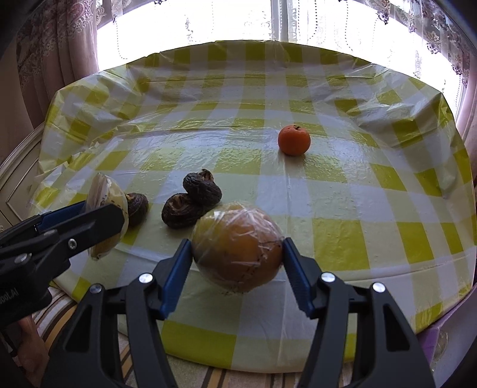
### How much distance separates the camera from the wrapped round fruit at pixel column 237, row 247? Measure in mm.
Looks like 103 millimeters.

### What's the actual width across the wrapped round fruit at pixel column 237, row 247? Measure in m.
Approximately 0.056 meters.

